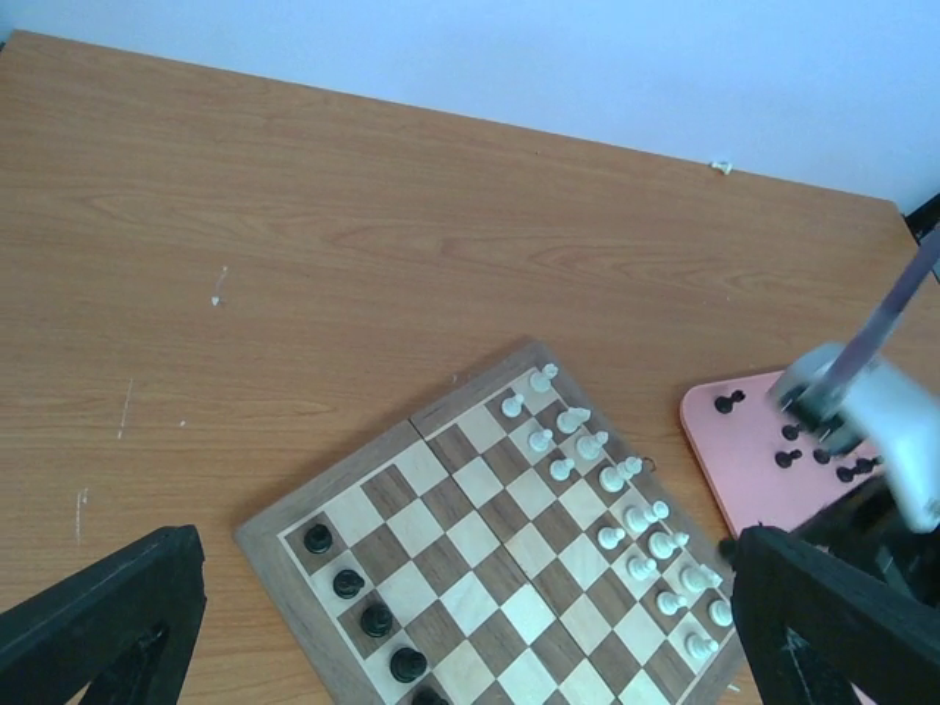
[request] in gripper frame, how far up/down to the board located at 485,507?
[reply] down: 204 millimetres
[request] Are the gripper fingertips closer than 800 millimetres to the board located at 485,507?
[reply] yes
